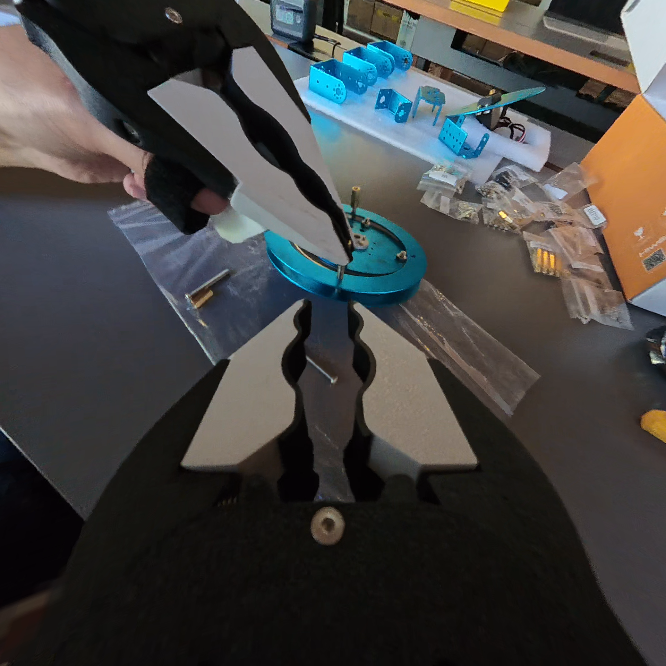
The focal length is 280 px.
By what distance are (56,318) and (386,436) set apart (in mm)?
216

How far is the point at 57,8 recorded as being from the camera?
0.088m

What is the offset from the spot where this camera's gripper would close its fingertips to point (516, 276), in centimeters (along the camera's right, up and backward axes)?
(17.1, 3.7, -10.6)

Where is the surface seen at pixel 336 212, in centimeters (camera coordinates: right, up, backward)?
(0.2, 6.2, -14.4)

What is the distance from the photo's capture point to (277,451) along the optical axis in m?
0.068

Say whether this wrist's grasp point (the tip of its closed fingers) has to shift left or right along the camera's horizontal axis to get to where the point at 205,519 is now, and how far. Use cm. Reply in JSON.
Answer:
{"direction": "left", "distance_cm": 2.2}

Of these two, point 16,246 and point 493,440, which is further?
point 16,246

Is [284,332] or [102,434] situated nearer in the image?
[284,332]

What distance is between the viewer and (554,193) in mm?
351

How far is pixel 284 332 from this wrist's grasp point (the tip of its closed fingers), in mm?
50

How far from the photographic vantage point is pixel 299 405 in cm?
7.8

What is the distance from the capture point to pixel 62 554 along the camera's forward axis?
0.282 meters

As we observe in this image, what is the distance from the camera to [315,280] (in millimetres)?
172

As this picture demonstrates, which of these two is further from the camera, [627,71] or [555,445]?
[627,71]

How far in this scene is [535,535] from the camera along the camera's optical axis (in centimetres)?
5.2

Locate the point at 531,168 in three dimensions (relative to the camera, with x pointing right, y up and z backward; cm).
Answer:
(26.1, 21.7, -36.7)

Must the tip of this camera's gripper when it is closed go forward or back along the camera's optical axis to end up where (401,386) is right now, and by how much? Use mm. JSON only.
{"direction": "back", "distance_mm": 69}

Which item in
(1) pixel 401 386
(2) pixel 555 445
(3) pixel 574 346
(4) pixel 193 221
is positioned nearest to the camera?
(1) pixel 401 386

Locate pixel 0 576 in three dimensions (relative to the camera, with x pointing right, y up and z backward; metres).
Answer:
(-0.295, -0.216, -0.248)

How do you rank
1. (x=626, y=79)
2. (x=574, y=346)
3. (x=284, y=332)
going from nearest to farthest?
(x=284, y=332) → (x=574, y=346) → (x=626, y=79)

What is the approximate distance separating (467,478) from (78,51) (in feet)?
0.550

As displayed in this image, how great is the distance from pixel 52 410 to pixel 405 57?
686mm

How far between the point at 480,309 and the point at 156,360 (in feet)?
0.784

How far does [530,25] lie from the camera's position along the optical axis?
3.107ft

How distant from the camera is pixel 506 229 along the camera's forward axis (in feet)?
0.969

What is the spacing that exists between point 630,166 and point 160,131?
0.461m

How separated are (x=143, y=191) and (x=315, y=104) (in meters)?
0.334
